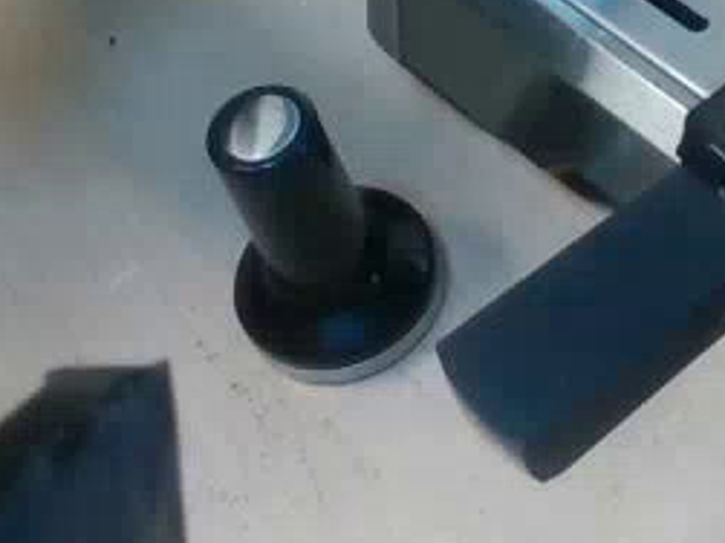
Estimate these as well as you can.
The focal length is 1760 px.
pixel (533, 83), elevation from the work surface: 4 centimetres.
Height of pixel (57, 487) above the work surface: 28 centimetres.
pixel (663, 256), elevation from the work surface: 16 centimetres.
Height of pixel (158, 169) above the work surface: 0 centimetres.
